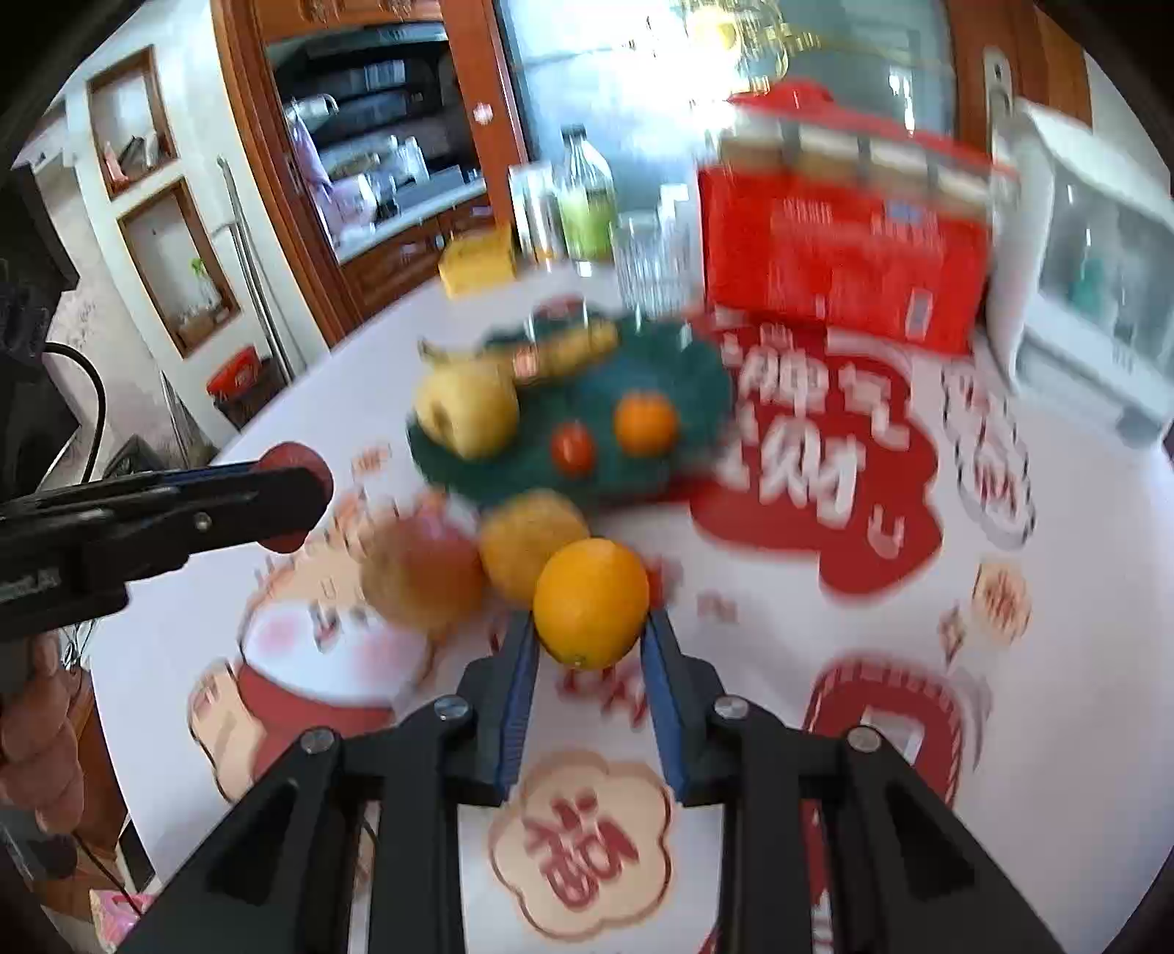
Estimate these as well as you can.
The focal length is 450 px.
The width of the small orange at column 646, row 422 is 41 mm.
The distance of the small orange at column 646, row 422 from the yellow box at column 475, row 263 is about 417 mm.
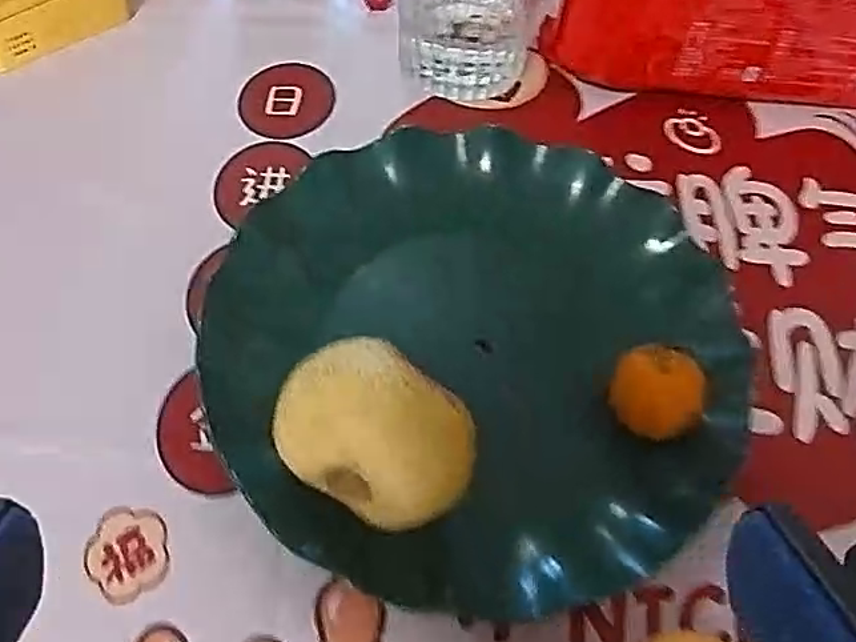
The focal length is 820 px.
The width of the pear is 75 mm.
The distance of the pear at column 368, row 428 from the green dish at column 501, row 259 is about 144 mm.
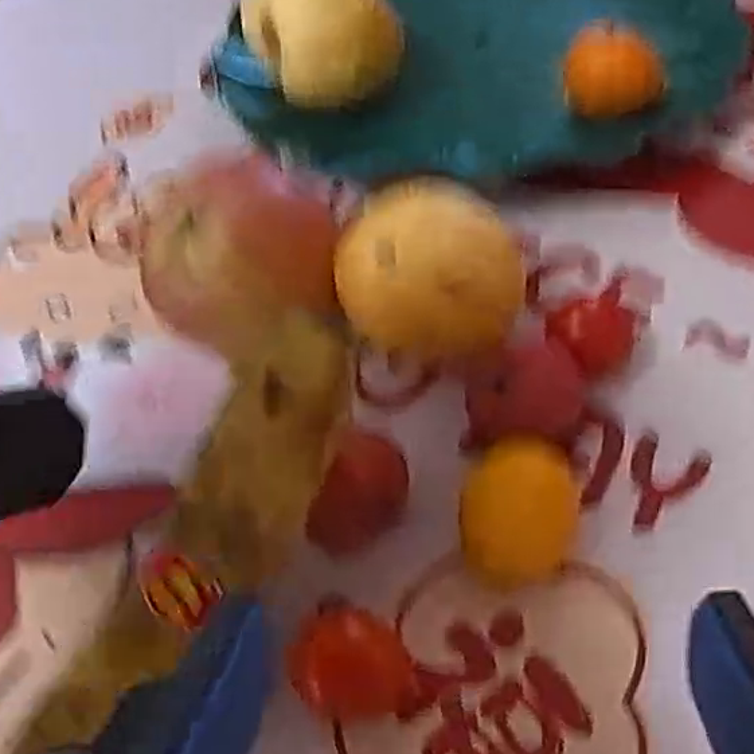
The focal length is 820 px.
The width of the small red tomato at column 346, row 663 is 30 mm.
